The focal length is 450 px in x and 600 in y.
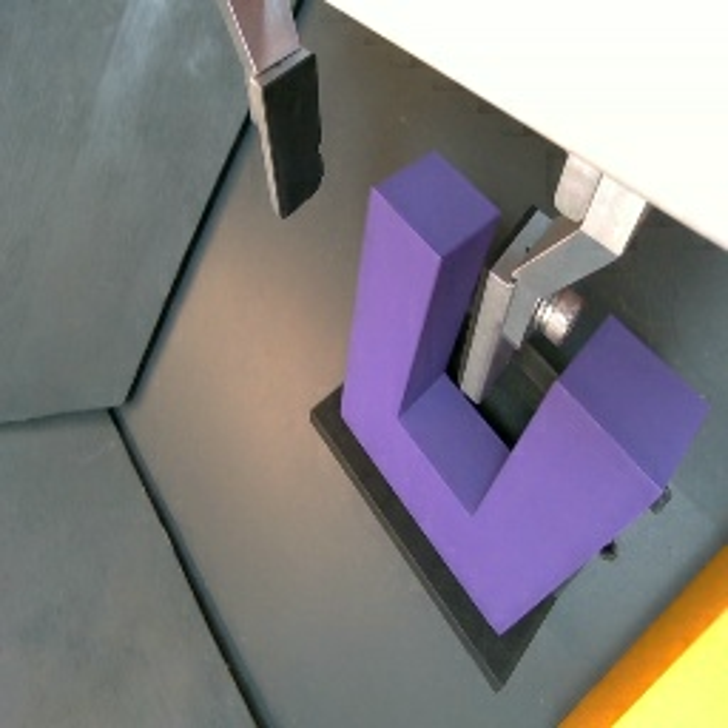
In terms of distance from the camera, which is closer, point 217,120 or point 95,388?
point 217,120

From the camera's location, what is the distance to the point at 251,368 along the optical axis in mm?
286

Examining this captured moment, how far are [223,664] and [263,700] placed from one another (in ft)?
0.101

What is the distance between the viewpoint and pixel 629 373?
0.117 meters

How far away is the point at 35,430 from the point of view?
13.43 inches

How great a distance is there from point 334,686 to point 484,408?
5.85 inches

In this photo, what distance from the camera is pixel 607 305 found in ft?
0.621

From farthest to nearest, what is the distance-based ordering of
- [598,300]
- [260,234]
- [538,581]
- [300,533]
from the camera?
1. [260,234]
2. [300,533]
3. [598,300]
4. [538,581]

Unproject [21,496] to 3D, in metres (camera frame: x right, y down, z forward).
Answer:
(-0.242, 0.072, 0.318)

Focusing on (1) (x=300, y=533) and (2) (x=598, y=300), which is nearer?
(2) (x=598, y=300)

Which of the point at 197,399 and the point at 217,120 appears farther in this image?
the point at 197,399

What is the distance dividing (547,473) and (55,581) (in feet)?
1.048

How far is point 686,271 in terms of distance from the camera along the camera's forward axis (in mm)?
176

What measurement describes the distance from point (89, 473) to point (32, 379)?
0.067 m

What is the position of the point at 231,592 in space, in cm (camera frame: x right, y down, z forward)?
(-8.2, 11.3, 29.0)

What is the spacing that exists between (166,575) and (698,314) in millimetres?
320

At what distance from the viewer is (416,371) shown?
165 mm

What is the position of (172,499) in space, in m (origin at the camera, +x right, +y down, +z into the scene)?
(-0.134, 0.074, 0.321)

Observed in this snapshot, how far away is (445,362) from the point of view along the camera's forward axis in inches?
7.31

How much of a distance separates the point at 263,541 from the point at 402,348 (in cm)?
16.7

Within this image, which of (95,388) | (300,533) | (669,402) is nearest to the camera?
(669,402)

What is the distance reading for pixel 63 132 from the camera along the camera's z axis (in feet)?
0.908

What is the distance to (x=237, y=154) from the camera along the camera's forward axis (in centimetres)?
29.6
